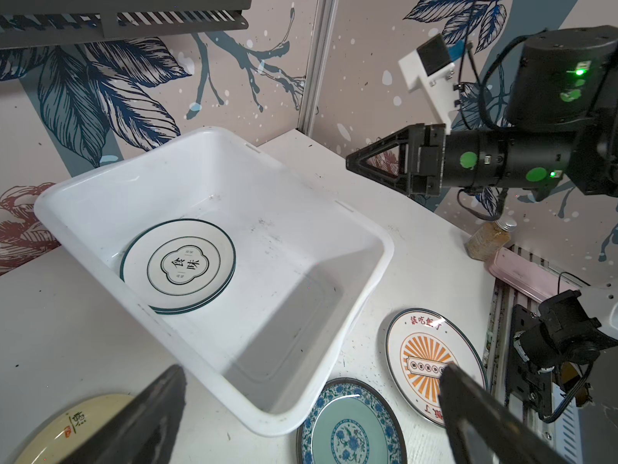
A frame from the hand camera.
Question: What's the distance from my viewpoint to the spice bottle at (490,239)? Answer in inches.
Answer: The spice bottle at (490,239) sits about 23.8 inches away.

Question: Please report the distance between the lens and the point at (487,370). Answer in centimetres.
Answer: That's 47.6 centimetres.

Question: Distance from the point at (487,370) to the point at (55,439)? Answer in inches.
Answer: Straight line: 25.2 inches.

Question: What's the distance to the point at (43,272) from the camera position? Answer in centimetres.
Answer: I'd estimate 42.5 centimetres.

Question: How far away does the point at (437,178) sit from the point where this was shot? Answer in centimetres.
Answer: Estimated at 25.8 centimetres.

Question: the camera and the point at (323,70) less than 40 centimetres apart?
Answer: no

